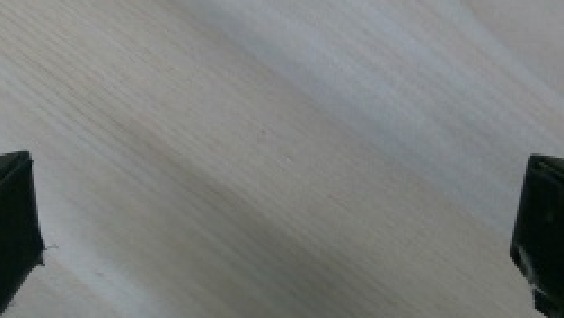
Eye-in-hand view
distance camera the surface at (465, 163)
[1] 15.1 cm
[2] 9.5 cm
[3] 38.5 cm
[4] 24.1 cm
1
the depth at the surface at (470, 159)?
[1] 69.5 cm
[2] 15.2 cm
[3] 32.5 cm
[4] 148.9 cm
2
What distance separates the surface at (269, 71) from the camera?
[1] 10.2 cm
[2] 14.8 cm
2
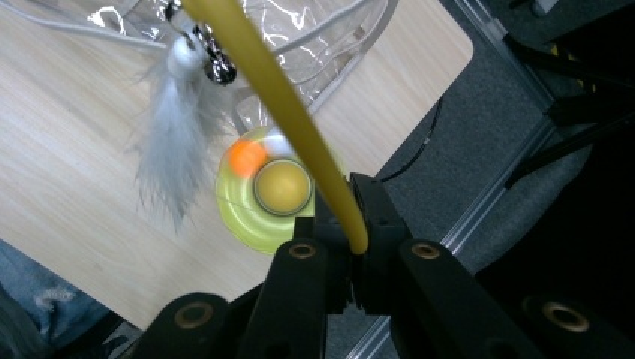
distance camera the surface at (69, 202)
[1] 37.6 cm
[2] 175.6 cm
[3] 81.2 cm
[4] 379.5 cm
1
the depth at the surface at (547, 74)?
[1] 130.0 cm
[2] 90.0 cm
1
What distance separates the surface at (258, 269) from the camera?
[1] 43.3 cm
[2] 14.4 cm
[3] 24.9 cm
1
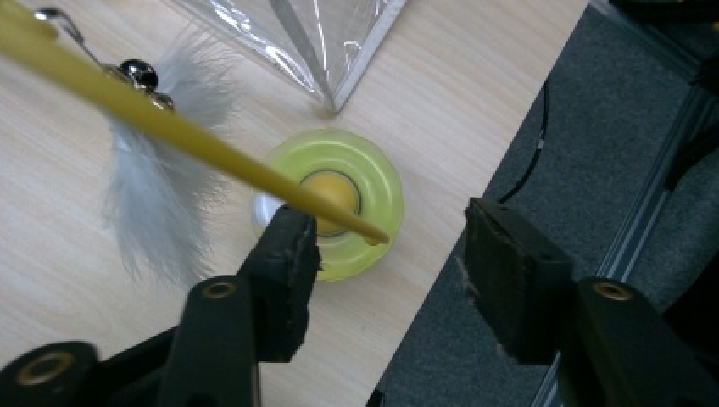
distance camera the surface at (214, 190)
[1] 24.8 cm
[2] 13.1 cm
1
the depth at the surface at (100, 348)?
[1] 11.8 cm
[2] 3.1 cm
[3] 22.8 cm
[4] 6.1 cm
3
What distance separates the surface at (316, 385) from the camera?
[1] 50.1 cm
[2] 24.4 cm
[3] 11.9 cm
2
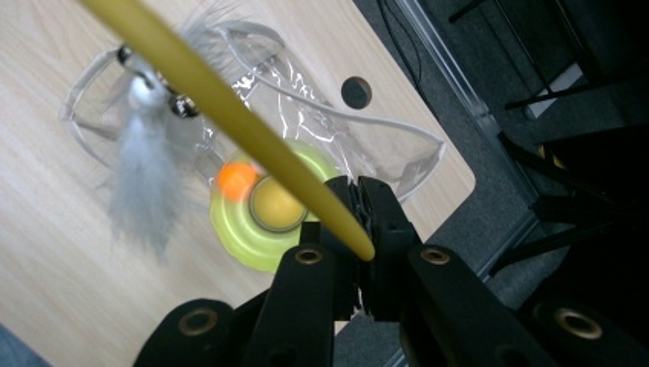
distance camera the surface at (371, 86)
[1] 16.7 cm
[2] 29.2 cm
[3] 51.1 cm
3
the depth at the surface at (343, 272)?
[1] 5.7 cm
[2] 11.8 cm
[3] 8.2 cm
3
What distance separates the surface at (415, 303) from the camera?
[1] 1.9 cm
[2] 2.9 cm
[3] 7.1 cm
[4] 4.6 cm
3
